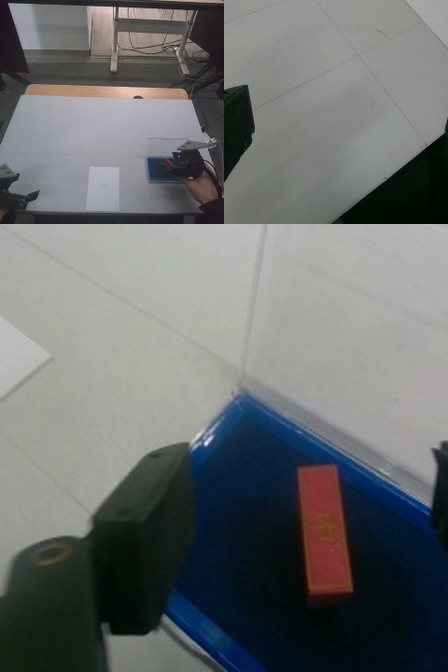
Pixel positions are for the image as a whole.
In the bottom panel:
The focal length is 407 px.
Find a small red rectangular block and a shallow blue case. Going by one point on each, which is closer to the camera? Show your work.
Small red rectangular block: at (325, 533), depth ≈ 11.0 cm
Shallow blue case: at (256, 495), depth ≈ 15.0 cm
Comparison: 11.0 < 15.0
Closer to the camera: small red rectangular block
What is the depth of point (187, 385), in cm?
19.3
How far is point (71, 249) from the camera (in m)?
0.243
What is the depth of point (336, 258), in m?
0.223
